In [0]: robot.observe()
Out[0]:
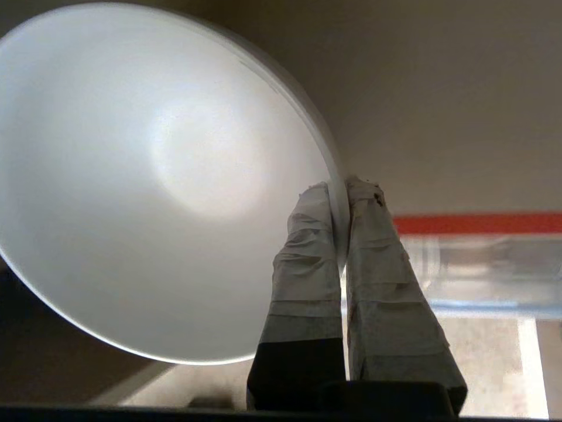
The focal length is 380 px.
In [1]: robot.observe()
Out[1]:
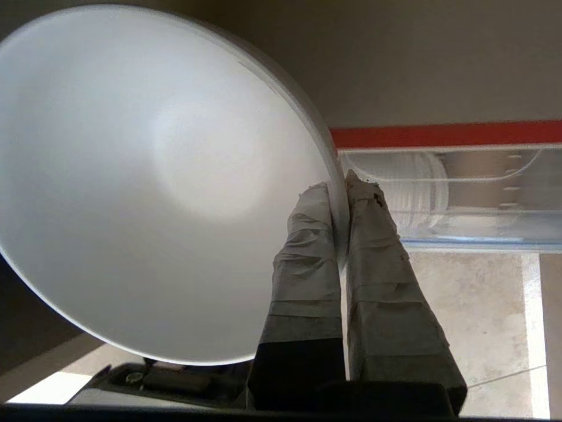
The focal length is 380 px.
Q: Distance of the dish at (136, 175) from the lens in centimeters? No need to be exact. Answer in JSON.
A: {"estimate_cm": 16}
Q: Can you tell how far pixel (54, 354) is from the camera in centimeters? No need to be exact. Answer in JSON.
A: {"estimate_cm": 23}
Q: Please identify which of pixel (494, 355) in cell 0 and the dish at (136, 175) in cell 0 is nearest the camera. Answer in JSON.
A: {"estimate": "dish at (136, 175) in cell 0"}
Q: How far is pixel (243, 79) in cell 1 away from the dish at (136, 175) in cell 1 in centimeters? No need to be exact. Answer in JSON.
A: {"estimate_cm": 6}
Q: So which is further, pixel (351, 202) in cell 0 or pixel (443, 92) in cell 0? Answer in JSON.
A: {"estimate": "pixel (443, 92) in cell 0"}
